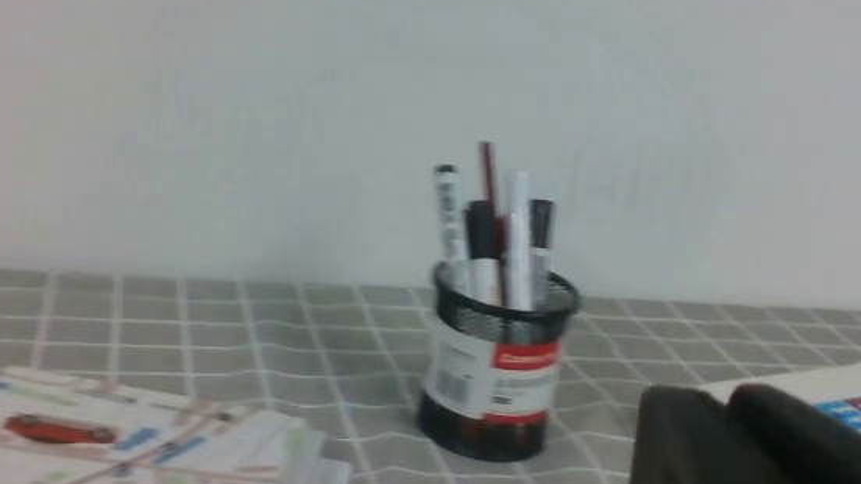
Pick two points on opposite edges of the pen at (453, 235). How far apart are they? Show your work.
Real size ≈ 7.8 cm
Opposite edges: (445, 167), (461, 294)
Size in the image = √((461 − 445)² + (294 − 167)²) = 128 px
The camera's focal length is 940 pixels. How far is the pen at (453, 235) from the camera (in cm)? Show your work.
Depth = focal length × real size / size in the image = 940 × 7.8 / 128 = 57.3 cm
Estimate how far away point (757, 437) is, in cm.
9.8
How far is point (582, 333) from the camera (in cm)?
74.8
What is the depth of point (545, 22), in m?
0.73
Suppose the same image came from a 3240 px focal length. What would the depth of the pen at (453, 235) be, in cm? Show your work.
Depth = focal length × real size / size in the image = 3240 × 7.8 / 128 = 197.4 cm
